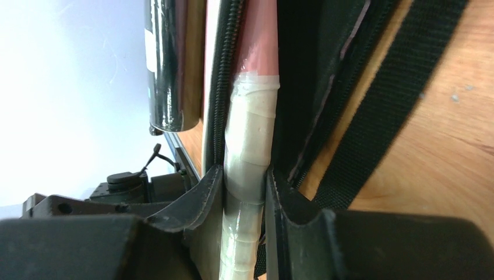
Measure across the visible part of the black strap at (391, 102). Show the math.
Real span ≈ 2.0 cm
Edge pixels: (368, 90), (410, 112)
Apparent span = sqrt((410 - 368)^2 + (112 - 90)^2) = 47 px
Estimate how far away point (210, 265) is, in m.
0.083
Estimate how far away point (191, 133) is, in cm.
41.4
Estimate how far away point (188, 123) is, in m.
0.326
